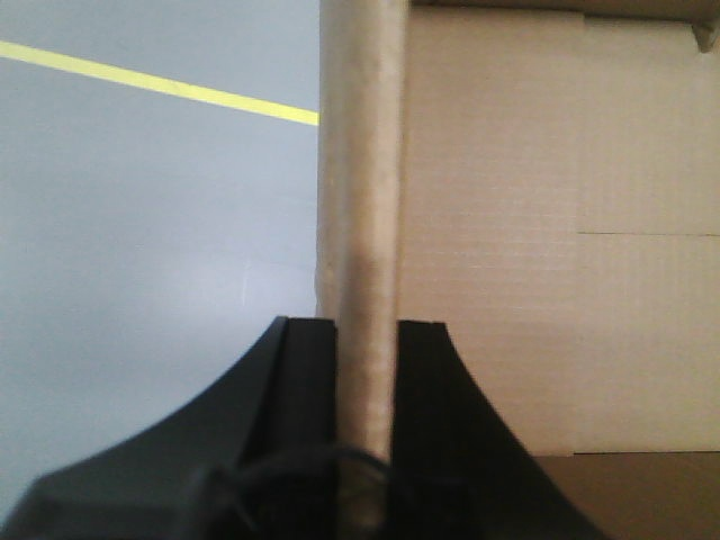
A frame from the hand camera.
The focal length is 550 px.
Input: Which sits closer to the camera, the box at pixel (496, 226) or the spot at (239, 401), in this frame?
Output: The spot at (239, 401).
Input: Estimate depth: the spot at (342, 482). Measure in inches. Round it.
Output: About 3in.
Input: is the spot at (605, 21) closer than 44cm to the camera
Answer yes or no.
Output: Yes.
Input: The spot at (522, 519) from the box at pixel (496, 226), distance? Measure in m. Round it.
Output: About 0.25m.
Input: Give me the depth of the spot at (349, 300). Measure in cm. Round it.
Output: About 10cm.
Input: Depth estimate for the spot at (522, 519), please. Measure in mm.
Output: About 63mm.
